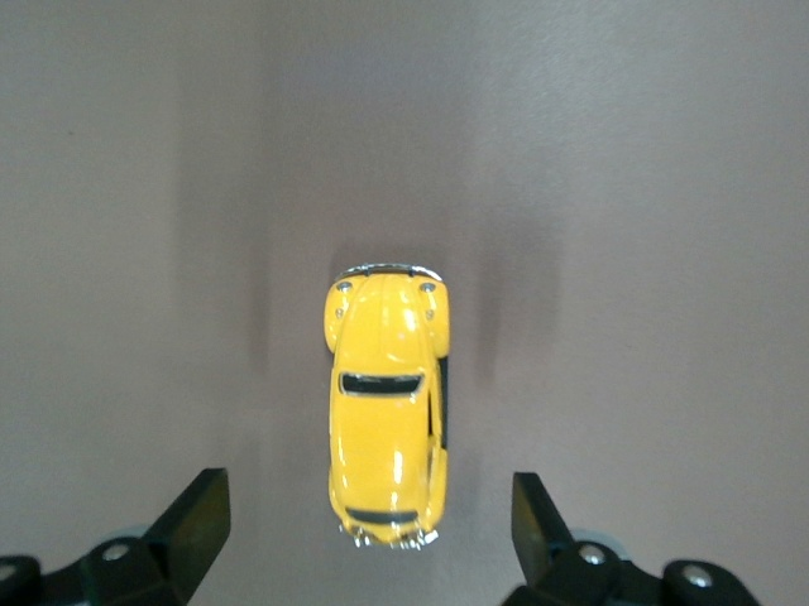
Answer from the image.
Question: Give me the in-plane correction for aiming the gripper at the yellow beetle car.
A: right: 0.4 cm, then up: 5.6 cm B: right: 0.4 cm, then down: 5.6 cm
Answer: A

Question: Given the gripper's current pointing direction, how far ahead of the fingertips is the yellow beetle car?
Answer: 0.7 cm

